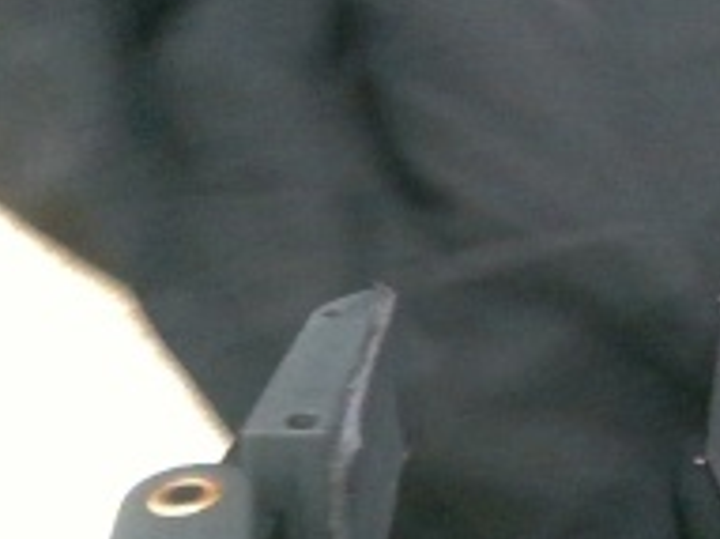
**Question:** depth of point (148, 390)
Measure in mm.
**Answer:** Roughly 128 millimeters from the viewpoint.

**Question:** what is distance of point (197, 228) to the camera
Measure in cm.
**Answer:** The depth is 14.7 centimeters.

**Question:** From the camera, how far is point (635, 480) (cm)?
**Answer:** I'd estimate 11.6 centimeters.

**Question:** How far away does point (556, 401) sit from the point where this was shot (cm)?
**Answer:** Looks like 12.4 centimeters.

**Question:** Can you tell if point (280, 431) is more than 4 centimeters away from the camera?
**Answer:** yep

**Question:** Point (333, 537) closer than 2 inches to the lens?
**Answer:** nope

